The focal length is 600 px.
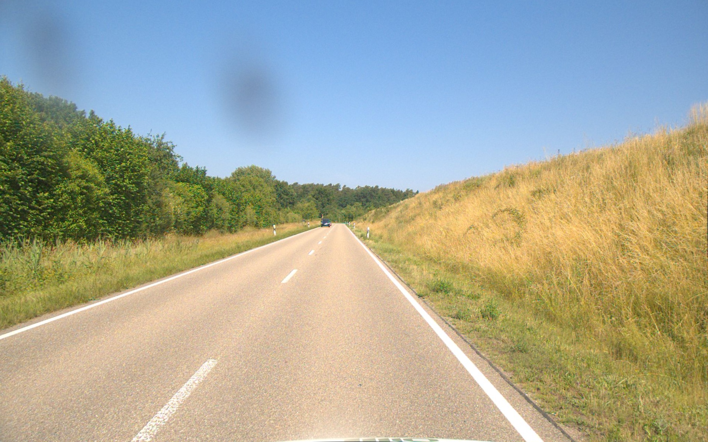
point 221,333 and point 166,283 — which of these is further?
point 166,283

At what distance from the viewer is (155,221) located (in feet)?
129

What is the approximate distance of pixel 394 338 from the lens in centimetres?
770

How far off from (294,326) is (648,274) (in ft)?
17.5

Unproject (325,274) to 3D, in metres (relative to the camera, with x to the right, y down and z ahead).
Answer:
(-0.98, 1.53, 16.73)

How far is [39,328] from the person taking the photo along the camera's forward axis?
8.08 metres

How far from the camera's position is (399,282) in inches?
585

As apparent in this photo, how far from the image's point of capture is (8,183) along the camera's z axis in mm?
22532

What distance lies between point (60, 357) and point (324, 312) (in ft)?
14.3

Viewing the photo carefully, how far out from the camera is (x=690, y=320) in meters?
6.96

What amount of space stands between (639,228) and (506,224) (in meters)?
7.13

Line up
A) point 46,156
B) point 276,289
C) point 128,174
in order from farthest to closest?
point 128,174 > point 46,156 > point 276,289

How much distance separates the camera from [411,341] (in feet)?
24.9

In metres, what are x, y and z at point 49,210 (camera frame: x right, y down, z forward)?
(-13.02, -0.27, 25.02)

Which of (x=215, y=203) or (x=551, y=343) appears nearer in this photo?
(x=551, y=343)

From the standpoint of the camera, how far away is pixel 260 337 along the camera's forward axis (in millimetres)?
7693

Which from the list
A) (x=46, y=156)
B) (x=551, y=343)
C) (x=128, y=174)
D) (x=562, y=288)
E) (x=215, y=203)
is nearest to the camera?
(x=551, y=343)

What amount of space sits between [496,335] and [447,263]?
40.7 ft

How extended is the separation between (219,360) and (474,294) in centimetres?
692

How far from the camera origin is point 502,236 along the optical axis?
17503 millimetres

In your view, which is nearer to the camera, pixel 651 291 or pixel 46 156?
pixel 651 291

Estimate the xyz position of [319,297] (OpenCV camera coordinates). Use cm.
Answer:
(-79, 150, 1176)

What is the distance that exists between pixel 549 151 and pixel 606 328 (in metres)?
25.6
